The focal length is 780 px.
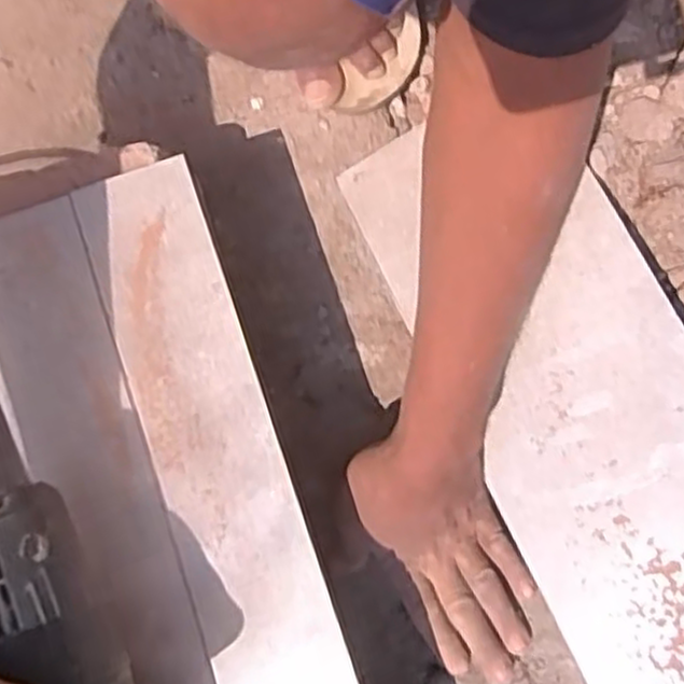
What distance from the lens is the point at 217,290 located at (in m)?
0.477

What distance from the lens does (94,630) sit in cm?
41.4

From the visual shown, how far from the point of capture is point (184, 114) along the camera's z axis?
615 mm

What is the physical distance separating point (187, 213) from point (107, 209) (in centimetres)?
4.7

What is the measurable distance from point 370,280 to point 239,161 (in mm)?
136

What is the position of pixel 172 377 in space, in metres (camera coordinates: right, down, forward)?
(-0.090, 0.016, 0.477)

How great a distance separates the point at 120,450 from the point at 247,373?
78mm

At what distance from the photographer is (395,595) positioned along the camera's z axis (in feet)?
1.818

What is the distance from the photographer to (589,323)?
19.73 inches

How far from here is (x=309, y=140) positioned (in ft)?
1.960

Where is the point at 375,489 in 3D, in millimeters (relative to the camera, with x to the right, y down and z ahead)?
(24, 86, 493)

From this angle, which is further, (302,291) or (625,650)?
(302,291)

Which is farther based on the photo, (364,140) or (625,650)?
(364,140)

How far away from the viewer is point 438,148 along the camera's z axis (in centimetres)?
36.6

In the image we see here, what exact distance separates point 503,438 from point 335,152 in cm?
24.7

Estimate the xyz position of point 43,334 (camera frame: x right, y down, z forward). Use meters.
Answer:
(-0.162, -0.009, 0.492)

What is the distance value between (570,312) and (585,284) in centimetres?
2.1

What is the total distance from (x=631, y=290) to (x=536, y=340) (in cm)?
7.2

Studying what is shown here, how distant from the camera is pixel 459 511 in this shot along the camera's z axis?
1.718 ft

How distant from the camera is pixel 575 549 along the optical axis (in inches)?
19.94

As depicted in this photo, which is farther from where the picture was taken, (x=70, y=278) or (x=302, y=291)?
(x=302, y=291)
